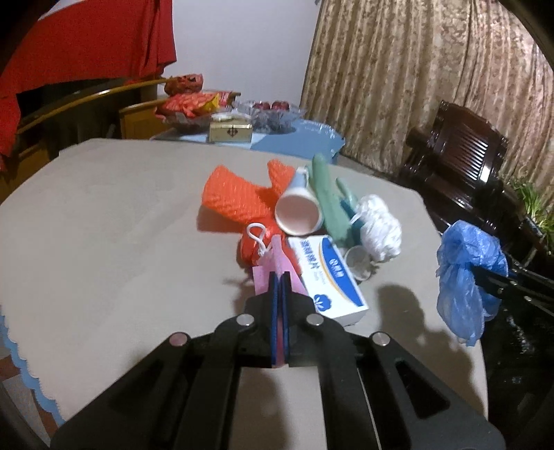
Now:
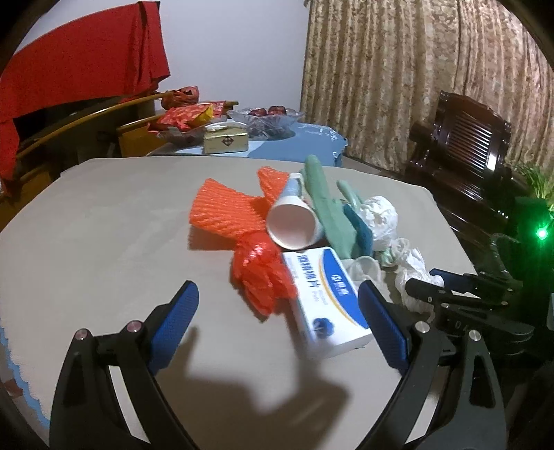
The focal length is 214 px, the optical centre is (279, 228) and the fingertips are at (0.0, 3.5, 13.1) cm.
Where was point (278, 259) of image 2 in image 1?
[284, 243]
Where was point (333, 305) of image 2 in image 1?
[330, 285]
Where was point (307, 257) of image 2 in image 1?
[308, 242]
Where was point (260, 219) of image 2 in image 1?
[266, 206]
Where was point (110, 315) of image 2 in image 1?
[116, 289]
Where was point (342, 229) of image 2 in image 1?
[340, 221]
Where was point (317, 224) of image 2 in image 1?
[320, 214]
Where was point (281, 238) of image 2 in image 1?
[286, 224]
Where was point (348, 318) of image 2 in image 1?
[343, 296]
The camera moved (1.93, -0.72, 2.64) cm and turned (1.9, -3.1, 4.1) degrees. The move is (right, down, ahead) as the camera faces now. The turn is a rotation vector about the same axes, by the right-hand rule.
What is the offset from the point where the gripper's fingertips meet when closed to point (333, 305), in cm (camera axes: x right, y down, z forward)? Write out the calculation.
In image 1: (330, 285)
Lens distortion: too large to triangulate
Depth ≈ 16.4 cm
Right of the camera ≈ 4.4 cm
Down from the camera ≈ 6.4 cm
From the fingertips = (right, down, depth) - fingertips = (4.4, 6.4, 16.4) - (0.0, 3.5, 13.1) = (4.4, 2.9, 3.3) cm
Is that point where the fingertips would close? no
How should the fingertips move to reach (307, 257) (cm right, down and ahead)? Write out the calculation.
In image 1: (308, 242)
Lens distortion: small
With the camera's turn undone = (308, 242) rotated by (-1.9, 3.1, -4.1) degrees = (321, 247)
Parallax in x = 321 - 307 = 14 px
Pixels from centre = 321 - 279 = 42 px
Depth = (focal length × move right - pixels from centre × move ahead) / parallax = (214 × 1.93 - 42 × 2.64) / 14 = (413.02 - 110.88) / 14 = 302.14 / 14 = 21.6 cm
Right of the camera = (x - centre x) × depth / focal length = (307 - 279) × 21.6 / 214 = 2.8 cm
Down from the camera = (y - centre y) × depth / focal length = (257 - 228) × 21.6 / 214 = 2.9 cm
From the fingertips = (right, down, depth) - fingertips = (2.8, 2.9, 21.6) - (0.0, 3.5, 13.1) = (2.8, -0.6, 8.5) cm
Is that point where the fingertips would close? no
